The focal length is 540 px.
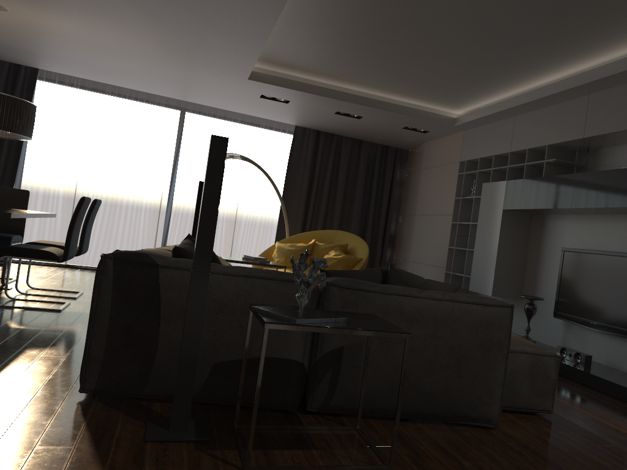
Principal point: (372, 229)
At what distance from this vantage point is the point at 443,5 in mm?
3919

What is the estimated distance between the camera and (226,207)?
8258 mm

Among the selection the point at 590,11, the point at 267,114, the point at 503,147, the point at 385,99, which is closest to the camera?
the point at 590,11

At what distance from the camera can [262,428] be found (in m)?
2.45

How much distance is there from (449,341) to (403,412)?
44 centimetres

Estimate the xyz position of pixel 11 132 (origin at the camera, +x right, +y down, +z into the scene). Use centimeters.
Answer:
(-304, -82, 454)

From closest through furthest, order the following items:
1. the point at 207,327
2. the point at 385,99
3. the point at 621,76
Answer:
1. the point at 207,327
2. the point at 621,76
3. the point at 385,99

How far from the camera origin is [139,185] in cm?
769

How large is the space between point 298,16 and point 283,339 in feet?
9.68

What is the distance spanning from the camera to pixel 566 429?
306cm

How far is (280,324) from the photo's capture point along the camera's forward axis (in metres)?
2.03

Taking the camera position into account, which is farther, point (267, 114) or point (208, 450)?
point (267, 114)

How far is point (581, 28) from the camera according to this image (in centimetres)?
399

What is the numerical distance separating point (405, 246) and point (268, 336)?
590 cm

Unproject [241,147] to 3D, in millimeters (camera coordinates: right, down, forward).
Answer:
(-2016, -1259, 8283)

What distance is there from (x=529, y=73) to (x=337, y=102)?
7.60 feet

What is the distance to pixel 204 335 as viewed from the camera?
257 cm

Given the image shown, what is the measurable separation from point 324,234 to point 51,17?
12.6ft

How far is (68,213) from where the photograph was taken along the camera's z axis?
733 centimetres

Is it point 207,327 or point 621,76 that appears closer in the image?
point 207,327

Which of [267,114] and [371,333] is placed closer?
[371,333]

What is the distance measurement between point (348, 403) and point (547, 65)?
11.7 ft

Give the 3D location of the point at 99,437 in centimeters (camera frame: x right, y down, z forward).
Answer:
(-108, 82, 213)
